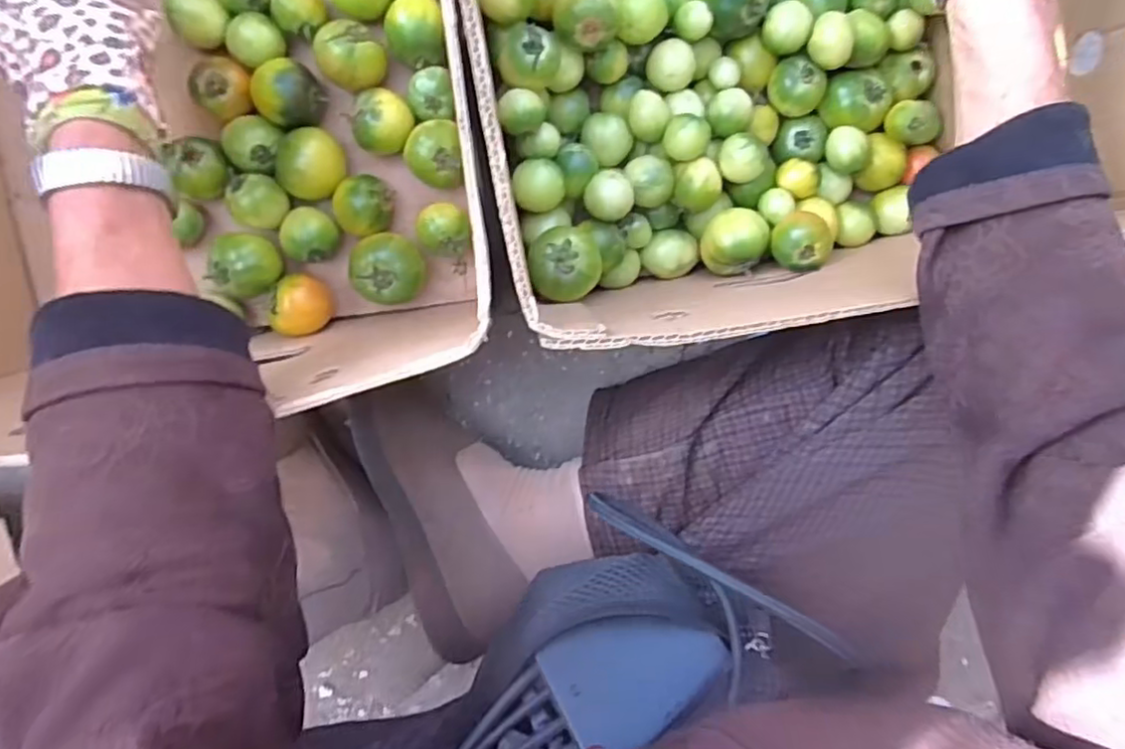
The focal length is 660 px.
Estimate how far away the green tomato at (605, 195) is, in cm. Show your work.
Edge pixels: (608, 169), (608, 222)
Physical size ~ 3.6 cm
Size in pixels = 222 - 169 = 53 px
Depth = focal length * physical size / size in pixels = 660 * 3.6 / 53 = 44.8 cm
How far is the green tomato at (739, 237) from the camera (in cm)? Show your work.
Edge pixels: (699, 241), (769, 241)
Physical size ~ 5.0 cm
Size in pixels = 769 - 699 = 70 px
Depth = focal length * physical size / size in pixels = 660 * 5.0 / 70 = 47.1 cm
